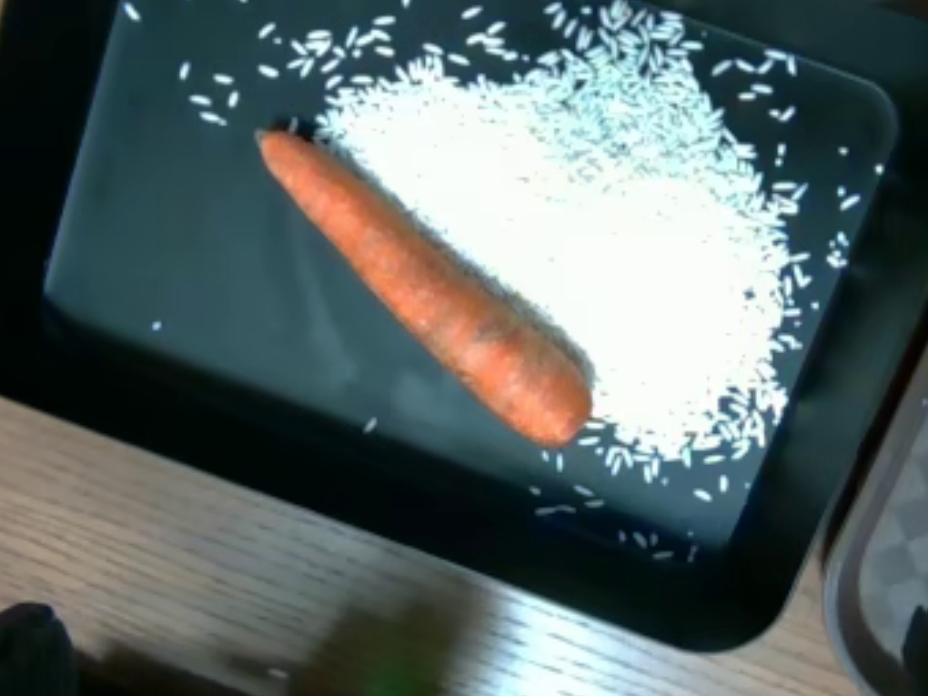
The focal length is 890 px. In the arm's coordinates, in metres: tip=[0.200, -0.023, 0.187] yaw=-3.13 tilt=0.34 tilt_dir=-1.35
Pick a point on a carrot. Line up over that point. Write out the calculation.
Carrot: pixel (511, 364)
Spot straight below the gripper: (523, 376)
Error right in the image ~ -0.004 m
Error up in the image ~ 0.003 m
Image right, in the arm's axes = (cos(yaw), sin(yaw)) = (cos(-3.13), sin(-3.13)) = (-1.000, -0.012)
Image up, in the arm's axes = (-sin(yaw), cos(yaw)) = (0.012, -1.000)
Move = error right * image right + error up * image up = -0.004 * (-1.000, -0.012) + 0.003 * (0.012, -1.000) = (0.004, -0.003) m
Goal = tip + move = (0.200, -0.023) + (0.004, -0.003) = (0.204, -0.026) m
Distance to move = sqrt(0.004**2 + (-0.003)**2) = 0.005 m
Lined up before moving (within 0.02 m)? 0.005 < 0.02, so yes
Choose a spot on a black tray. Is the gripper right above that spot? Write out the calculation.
Black tray: pixel (124, 383)
Spot straight below the gripper: (523, 376)
Error right in the image ~ -0.137 m
Error up in the image ~ -0.010 m
Image right, in the arm's axes = (cos(yaw), sin(yaw)) = (cos(-3.13), sin(-3.13)) = (-1.000, -0.012)
Image up, in the arm's axes = (-sin(yaw), cos(yaw)) = (0.012, -1.000)
Move = error right * image right + error up * image up = -0.137 * (-1.000, -0.012) + (-0.010) * (0.012, -1.000) = (0.137, 0.012) m
Goal = tip + move = (0.200, -0.023) + (0.137, 0.012) = (0.337, -0.011) m
Distance to move = sqrt(0.137**2 + 0.012**2) = 0.138 m
Lined up (within 0.02 m)? 0.138 >= 0.02, so no
